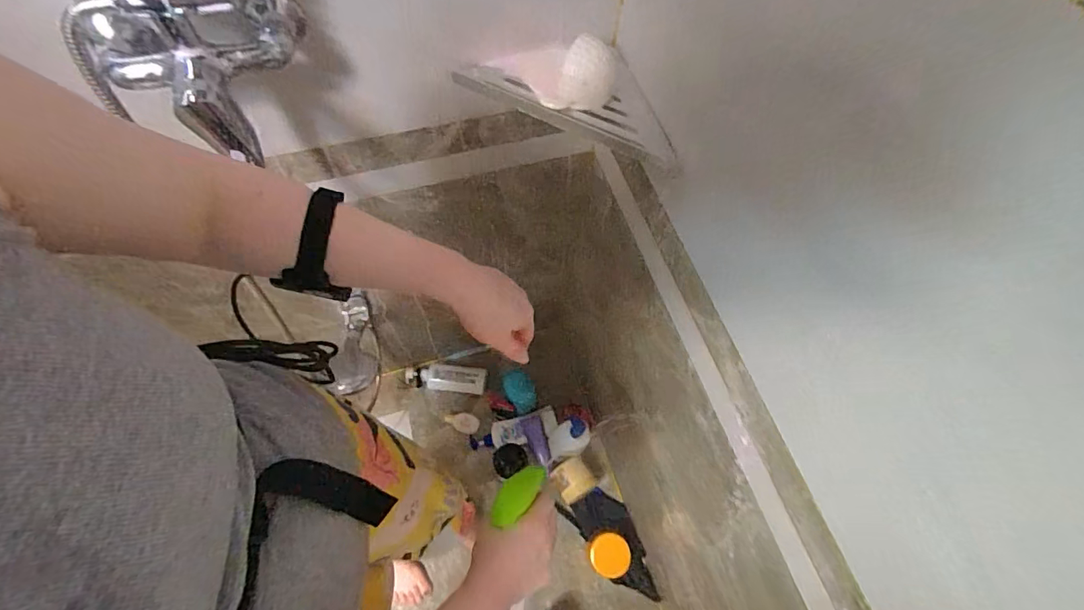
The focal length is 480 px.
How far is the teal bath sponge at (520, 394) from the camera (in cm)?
139.5
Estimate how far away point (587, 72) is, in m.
0.559
